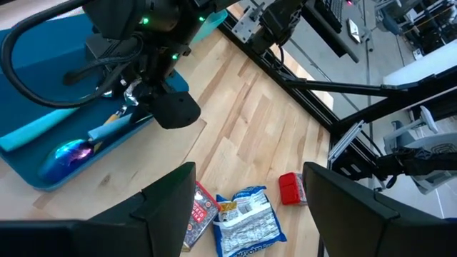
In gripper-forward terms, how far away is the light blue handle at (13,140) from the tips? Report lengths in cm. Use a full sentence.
The approach-axis offset between the TCP and the light blue handle at (13,140) is 15.7 cm.
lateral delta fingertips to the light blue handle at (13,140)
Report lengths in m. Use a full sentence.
The sideways correction needed to align the end effector with the light blue handle at (13,140) is 0.272 m left.
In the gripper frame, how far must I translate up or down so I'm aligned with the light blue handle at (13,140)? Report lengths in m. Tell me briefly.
You'd move 0.049 m down.
